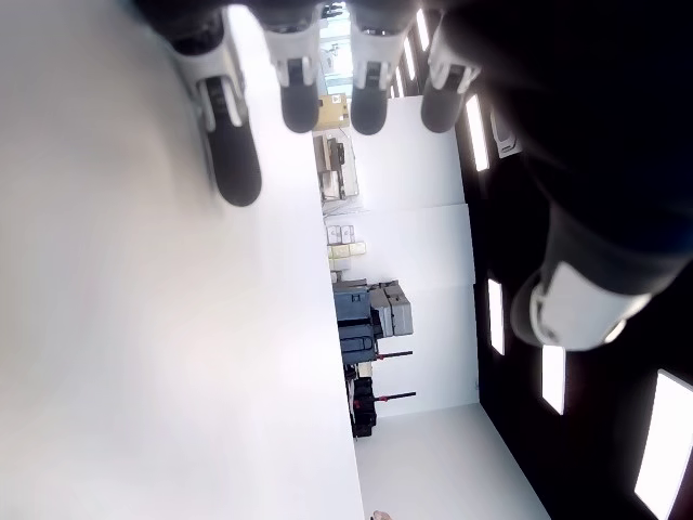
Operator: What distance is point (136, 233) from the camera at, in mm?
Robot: roughly 85 mm
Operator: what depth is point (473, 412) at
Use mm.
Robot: roughly 4437 mm
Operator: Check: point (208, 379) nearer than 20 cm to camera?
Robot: yes
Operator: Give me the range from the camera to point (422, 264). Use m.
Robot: roughly 4.498 m
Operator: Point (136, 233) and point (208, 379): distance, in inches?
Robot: roughly 2.0 in
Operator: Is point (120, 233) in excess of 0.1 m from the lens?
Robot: no
